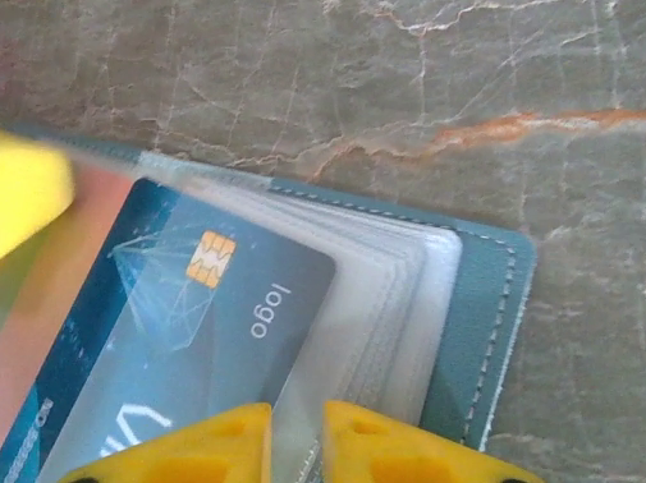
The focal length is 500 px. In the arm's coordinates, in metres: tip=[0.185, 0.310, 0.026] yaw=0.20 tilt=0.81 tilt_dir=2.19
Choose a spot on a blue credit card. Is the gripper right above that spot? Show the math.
Blue credit card: at (177, 318)
Where the gripper would land: (301, 425)
Error right in the picture ≈ -0.028 m
Error up in the picture ≈ 0.021 m
Picture right, in the arm's axes = (cos(yaw), sin(yaw)) = (cos(0.20), sin(0.20)) = (0.980, 0.199)
Picture up, in the arm's axes = (-sin(yaw), cos(yaw)) = (-0.199, 0.980)
Move = error right · picture right + error up · picture up = -0.028 · (0.980, 0.199) + 0.021 · (-0.199, 0.980) = (-0.032, 0.015) m
Target = tip + move = (0.185, 0.310) + (-0.032, 0.015) = (0.153, 0.325) m
Distance to move = √((-0.032)² + 0.015²) = 0.035 m
Lined up (within 0.02 m)? 0.035 ≥ 0.02, so no
